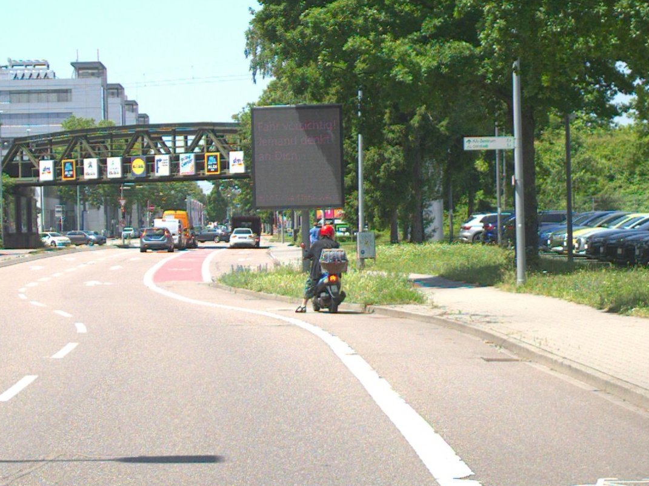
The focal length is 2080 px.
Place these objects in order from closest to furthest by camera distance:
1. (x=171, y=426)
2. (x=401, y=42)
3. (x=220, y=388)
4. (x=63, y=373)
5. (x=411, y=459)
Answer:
(x=411, y=459) < (x=171, y=426) < (x=220, y=388) < (x=63, y=373) < (x=401, y=42)

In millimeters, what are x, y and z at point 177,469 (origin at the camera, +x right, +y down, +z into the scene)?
(-916, 1401, 12884)

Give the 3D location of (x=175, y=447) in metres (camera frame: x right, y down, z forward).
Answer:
(-1.02, 1.39, 14.19)

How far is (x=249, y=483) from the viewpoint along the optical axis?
12.2 metres

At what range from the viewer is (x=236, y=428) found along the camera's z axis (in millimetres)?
15473

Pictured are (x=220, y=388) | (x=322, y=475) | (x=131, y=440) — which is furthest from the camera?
(x=220, y=388)

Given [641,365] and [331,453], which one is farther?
[641,365]

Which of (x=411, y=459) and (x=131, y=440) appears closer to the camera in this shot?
(x=411, y=459)

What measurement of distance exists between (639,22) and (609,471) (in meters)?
21.3

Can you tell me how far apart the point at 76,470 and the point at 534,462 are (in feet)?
9.57

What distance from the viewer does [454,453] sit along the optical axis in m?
13.8

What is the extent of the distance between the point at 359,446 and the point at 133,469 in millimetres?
1950

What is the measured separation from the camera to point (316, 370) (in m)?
21.7

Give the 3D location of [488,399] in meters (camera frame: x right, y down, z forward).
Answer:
(1.43, 1.35, 18.09)

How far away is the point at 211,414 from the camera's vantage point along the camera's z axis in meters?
16.7

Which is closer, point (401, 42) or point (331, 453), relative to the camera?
point (331, 453)

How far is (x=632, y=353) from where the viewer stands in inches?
881

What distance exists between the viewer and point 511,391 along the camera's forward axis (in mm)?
18848

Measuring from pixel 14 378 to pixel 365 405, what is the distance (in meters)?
4.33

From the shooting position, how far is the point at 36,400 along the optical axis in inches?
705

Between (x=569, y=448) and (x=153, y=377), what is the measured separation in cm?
728

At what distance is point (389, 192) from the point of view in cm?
8009

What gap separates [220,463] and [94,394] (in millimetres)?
5645
